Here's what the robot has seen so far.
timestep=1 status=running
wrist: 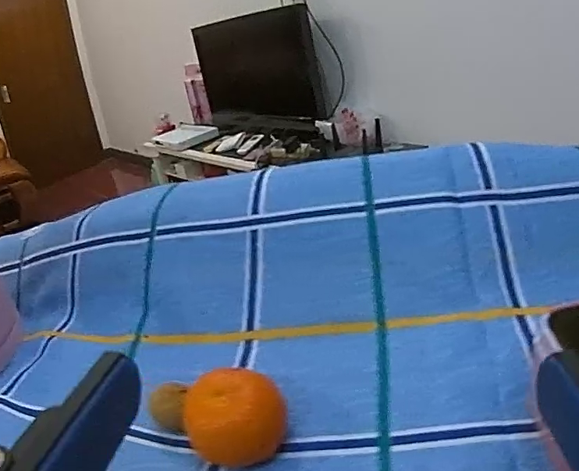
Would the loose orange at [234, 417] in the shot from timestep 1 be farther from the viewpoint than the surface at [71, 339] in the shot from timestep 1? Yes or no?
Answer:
no
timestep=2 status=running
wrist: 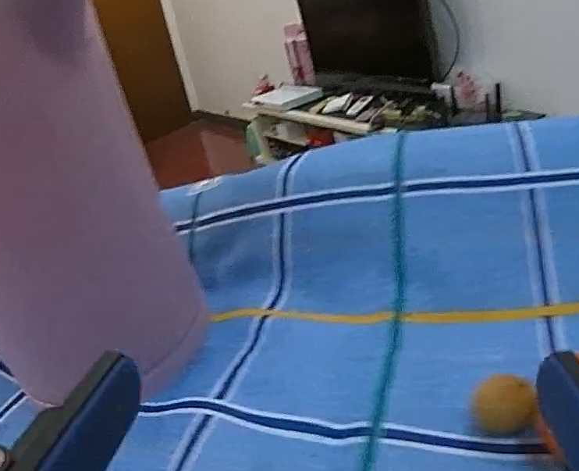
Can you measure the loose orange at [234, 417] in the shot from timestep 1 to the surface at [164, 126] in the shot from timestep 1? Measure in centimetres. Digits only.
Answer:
248.0
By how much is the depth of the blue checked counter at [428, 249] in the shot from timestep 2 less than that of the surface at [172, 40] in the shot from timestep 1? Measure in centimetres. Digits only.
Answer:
233.7
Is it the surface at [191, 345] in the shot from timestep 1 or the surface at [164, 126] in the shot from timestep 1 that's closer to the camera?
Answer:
surface at [191, 345] in the shot from timestep 1
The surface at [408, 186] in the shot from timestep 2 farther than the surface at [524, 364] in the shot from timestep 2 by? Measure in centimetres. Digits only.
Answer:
8.4
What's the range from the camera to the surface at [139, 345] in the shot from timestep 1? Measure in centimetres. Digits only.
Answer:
29.3
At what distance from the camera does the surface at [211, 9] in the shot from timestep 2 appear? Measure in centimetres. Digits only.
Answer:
321.8
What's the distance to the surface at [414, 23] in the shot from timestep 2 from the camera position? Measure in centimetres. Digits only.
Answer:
151.6
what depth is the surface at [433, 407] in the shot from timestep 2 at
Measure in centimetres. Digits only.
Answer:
18.9
